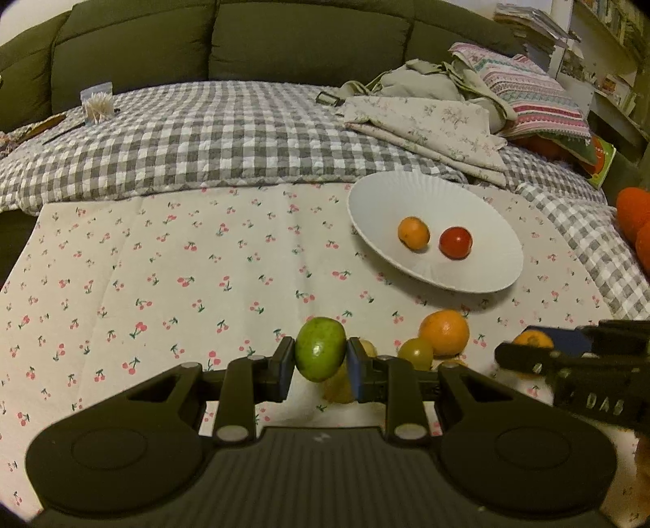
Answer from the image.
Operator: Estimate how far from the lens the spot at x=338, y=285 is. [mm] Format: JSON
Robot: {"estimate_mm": 286}
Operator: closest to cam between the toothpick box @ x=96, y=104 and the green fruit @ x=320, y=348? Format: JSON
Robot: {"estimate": "green fruit"}
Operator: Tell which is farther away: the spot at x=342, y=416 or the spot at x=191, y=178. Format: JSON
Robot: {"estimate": "spot at x=191, y=178"}
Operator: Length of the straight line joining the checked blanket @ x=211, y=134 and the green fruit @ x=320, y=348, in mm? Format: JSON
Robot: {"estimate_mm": 370}
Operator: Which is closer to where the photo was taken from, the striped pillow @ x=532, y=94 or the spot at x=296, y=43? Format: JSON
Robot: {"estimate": "striped pillow @ x=532, y=94"}
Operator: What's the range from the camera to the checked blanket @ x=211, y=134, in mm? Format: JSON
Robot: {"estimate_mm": 379}
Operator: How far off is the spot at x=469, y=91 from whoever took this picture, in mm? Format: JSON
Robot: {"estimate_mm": 567}
